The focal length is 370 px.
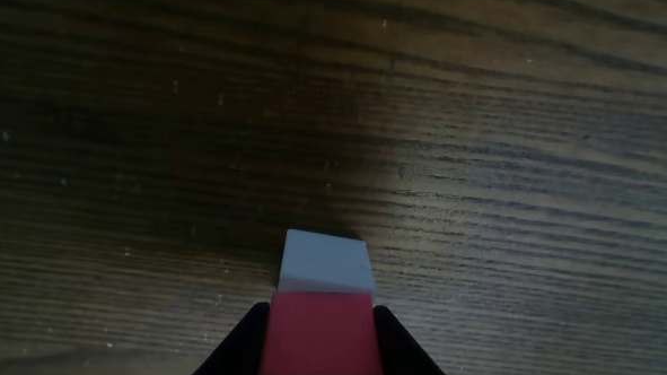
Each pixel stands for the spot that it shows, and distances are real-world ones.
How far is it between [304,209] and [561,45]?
0.283 feet

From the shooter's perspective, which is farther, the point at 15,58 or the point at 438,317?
the point at 438,317

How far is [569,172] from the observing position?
11.6 cm

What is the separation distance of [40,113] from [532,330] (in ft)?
0.58

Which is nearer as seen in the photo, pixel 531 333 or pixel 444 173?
pixel 444 173

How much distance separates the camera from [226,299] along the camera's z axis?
0.13 m

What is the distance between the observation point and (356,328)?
0.08 metres

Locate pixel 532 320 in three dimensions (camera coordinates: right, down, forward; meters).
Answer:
(0.072, 0.048, 0.135)

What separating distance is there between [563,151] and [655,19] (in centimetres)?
4.0

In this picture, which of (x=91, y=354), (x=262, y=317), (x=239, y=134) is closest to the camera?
(x=262, y=317)

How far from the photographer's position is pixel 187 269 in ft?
0.40

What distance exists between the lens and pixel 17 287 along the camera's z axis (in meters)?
0.12

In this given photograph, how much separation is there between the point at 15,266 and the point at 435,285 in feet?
0.47

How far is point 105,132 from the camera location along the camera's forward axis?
0.343 ft

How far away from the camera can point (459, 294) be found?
0.13m

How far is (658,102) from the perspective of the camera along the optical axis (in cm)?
11.0

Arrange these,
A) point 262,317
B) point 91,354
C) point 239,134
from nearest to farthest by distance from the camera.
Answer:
point 262,317 < point 239,134 < point 91,354

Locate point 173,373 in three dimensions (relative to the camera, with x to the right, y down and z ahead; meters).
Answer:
(-0.062, 0.071, 0.136)

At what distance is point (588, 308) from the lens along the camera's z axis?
0.13 meters

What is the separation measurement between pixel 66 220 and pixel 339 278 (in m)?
0.09

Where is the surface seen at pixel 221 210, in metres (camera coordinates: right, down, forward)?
(-0.036, 0.007, 0.115)
